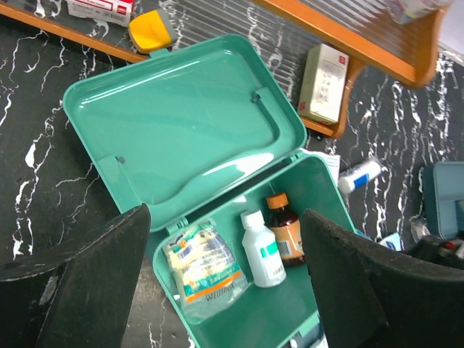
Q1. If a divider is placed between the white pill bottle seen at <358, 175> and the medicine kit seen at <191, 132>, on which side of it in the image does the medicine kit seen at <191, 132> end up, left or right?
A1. Left.

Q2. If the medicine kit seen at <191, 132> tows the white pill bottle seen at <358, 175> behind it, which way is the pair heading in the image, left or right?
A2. Left.

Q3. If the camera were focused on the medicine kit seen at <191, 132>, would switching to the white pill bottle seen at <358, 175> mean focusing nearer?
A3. No.

